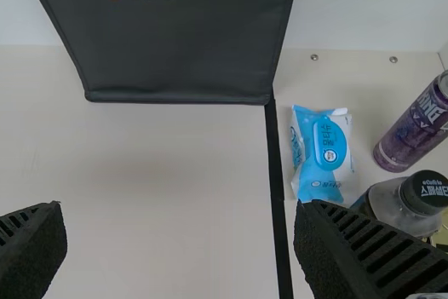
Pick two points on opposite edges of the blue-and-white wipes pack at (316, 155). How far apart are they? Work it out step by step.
True size ~ 8.0 cm
Endpoints: (292, 155), (351, 155)
Size in the image = 351 - 292 = 59 px
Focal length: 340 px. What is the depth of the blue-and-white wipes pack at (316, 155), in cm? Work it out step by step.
Distance = focal length * true size / size in the image = 340 * 8.0 / 59 = 46.1 cm
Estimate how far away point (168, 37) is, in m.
0.429
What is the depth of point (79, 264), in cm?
43.2
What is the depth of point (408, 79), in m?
0.572
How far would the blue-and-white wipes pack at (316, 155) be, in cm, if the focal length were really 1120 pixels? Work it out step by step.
Distance = focal length * true size / size in the image = 1120 * 8.0 / 59 = 151.9 cm
